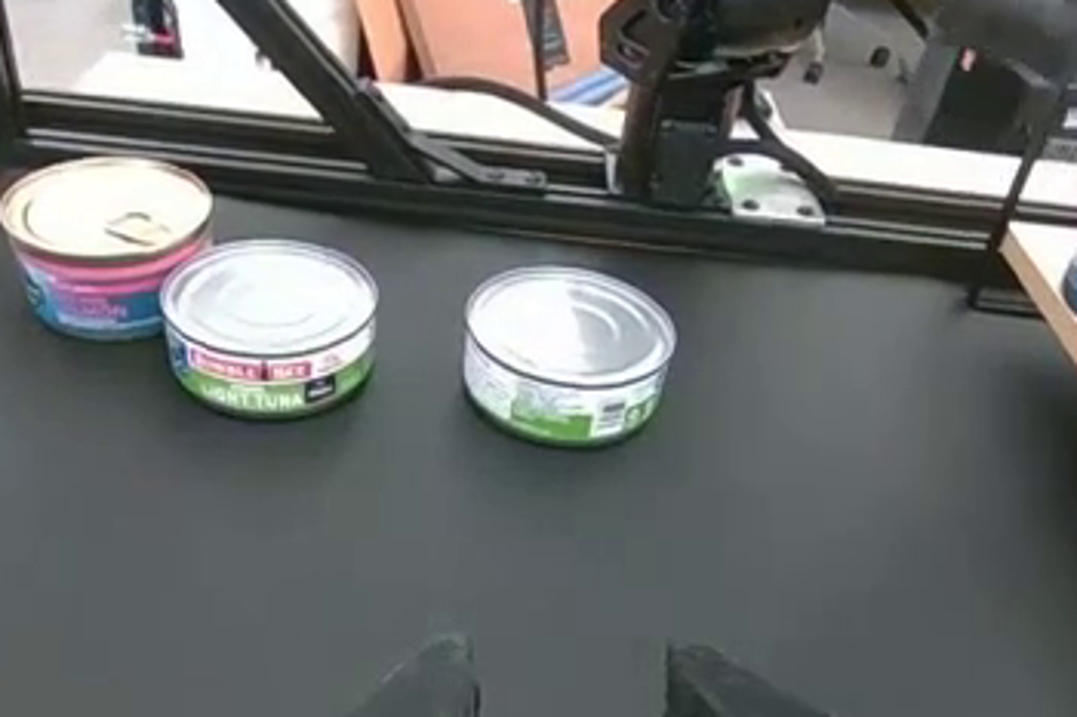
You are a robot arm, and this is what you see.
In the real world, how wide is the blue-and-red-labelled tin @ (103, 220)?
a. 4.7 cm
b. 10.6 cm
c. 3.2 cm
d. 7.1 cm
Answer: d
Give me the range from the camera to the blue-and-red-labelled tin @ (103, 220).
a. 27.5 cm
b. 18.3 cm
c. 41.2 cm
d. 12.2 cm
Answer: c
